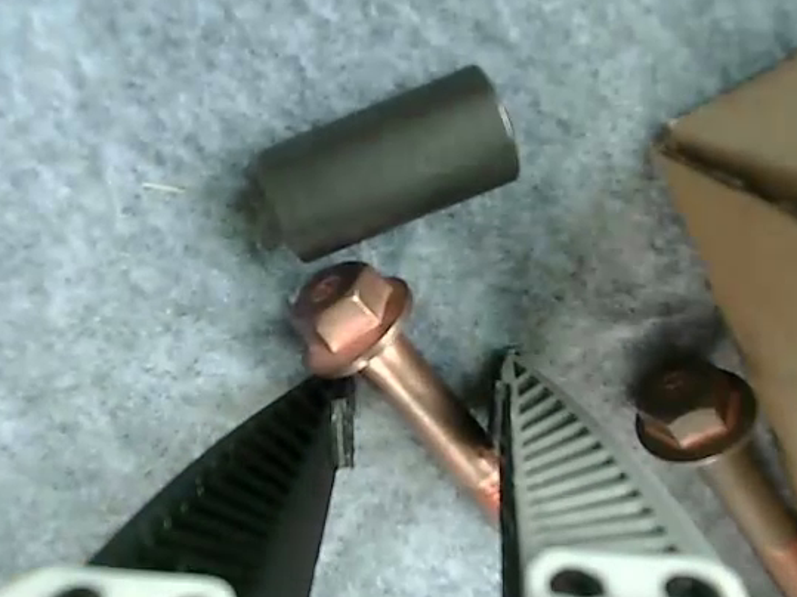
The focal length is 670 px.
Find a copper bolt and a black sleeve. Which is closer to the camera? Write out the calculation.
Copper bolt: at (392, 373), depth ≈ 11.1 cm
Black sleeve: at (385, 161), depth ≈ 8.9 cm
Depths: 8.9 < 11.1
Closer: black sleeve
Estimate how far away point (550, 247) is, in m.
0.112
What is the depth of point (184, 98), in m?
0.099
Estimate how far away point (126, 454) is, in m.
0.120
